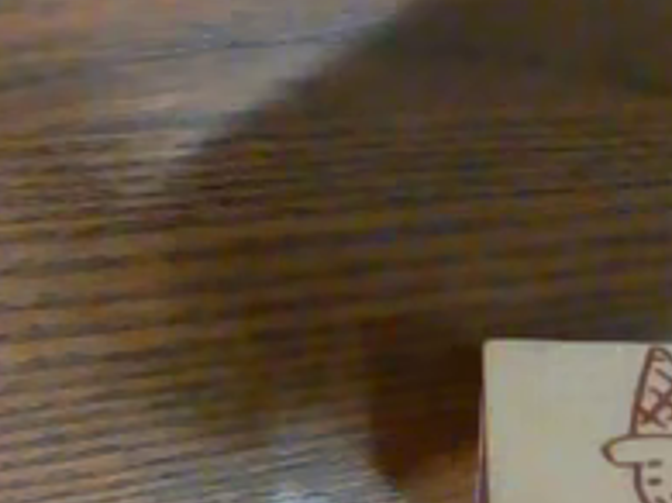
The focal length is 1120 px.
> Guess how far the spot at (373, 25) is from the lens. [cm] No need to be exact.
About 9 centimeters
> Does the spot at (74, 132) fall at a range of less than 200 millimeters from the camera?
Yes
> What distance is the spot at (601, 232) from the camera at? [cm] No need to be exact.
About 10 centimeters
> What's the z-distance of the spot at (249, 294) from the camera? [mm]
About 95 millimeters
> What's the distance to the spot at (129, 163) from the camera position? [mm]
About 87 millimeters
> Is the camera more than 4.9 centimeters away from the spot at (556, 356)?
Yes
